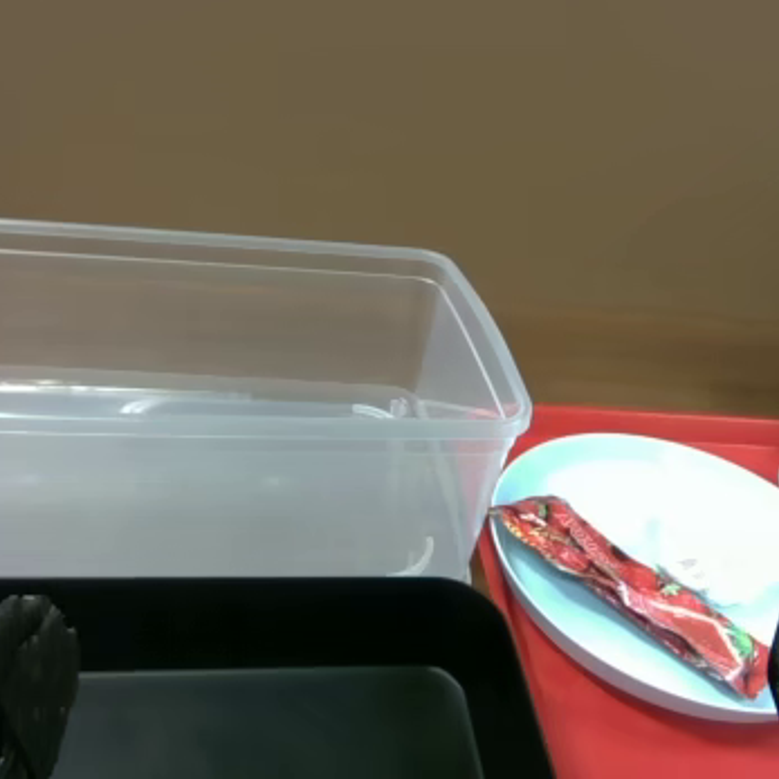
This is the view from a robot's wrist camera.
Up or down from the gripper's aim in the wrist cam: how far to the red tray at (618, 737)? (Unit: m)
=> 0.175 m down
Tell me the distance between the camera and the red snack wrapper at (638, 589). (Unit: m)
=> ~0.331 m
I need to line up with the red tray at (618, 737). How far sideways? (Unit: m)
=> 0.075 m to the right
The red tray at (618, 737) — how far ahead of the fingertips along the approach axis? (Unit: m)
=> ~0.119 m
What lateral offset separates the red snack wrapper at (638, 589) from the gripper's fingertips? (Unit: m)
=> 0.098 m to the right
